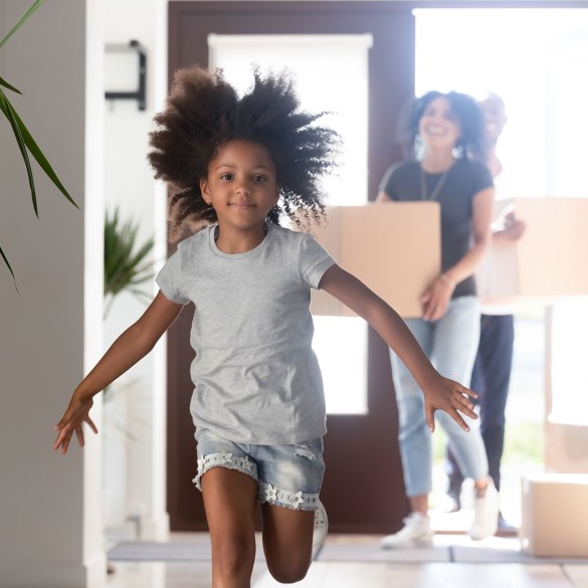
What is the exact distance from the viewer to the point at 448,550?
6.85 meters

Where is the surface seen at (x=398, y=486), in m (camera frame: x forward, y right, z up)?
(7.92, 0.40, -0.74)

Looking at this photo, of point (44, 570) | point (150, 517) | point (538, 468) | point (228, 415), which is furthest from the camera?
point (538, 468)

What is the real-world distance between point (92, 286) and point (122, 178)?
1.78 metres

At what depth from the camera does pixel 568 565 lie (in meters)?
6.32

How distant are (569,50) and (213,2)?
4.51 feet

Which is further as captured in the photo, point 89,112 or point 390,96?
point 390,96

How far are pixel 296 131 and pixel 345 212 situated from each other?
2473mm

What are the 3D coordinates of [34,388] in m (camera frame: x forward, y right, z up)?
(5.60, -0.70, -0.26)

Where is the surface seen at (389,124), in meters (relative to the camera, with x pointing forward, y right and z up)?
(7.88, 0.36, 0.65)

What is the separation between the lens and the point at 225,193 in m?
3.89

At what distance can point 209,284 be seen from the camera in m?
3.92

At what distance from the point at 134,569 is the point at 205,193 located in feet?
7.97

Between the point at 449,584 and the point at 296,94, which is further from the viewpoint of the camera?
the point at 449,584

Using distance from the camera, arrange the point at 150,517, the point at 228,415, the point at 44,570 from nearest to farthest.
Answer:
1. the point at 228,415
2. the point at 44,570
3. the point at 150,517

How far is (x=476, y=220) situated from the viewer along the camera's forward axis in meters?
6.81

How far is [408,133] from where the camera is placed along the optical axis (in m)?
7.14

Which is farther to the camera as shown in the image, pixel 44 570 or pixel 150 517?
pixel 150 517

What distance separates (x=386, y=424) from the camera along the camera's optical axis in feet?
26.0

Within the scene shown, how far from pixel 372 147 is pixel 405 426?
149 cm

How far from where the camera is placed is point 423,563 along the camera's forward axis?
6400 mm

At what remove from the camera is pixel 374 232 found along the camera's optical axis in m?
6.62

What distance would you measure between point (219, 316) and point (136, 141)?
12.2 ft
